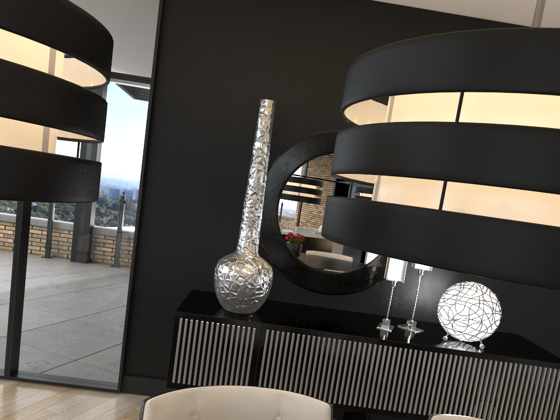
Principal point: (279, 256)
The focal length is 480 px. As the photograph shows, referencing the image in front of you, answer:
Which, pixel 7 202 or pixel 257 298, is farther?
pixel 7 202

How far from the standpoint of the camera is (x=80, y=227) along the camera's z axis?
312 cm

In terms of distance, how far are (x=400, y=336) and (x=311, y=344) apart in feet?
1.75

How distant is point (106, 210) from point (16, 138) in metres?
2.56

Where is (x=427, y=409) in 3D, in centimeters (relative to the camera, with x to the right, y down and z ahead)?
(83, 87, 272)

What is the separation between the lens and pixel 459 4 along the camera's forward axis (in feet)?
9.43

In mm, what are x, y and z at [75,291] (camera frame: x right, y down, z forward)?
(-1346, 230, 3172)

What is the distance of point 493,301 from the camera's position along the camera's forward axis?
272 centimetres

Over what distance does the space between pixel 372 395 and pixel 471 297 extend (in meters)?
0.78

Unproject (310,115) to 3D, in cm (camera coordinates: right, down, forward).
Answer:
(20, -90, 307)

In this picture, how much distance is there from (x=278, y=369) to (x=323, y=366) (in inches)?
9.9

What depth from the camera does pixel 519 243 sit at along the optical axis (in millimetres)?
507

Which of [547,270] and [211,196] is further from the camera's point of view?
[211,196]

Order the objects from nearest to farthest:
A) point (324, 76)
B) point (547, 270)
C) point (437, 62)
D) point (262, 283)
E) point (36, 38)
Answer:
1. point (547, 270)
2. point (437, 62)
3. point (36, 38)
4. point (262, 283)
5. point (324, 76)

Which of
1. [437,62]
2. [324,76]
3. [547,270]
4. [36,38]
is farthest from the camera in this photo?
[324,76]

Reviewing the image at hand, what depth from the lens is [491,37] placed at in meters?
0.51

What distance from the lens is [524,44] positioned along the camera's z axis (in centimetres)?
49

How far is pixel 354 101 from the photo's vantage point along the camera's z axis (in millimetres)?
669

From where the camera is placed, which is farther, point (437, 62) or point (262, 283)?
point (262, 283)

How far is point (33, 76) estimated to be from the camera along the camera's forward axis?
0.59 meters

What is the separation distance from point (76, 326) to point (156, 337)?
1.74 feet

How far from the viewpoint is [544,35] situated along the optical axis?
1.59 ft

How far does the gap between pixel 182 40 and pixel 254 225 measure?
1.28m
